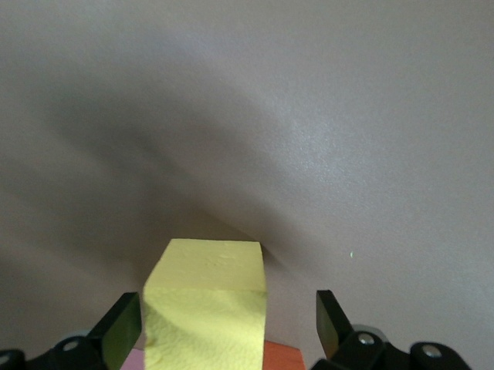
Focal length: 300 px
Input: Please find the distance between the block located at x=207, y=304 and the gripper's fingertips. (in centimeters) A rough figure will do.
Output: 3 cm
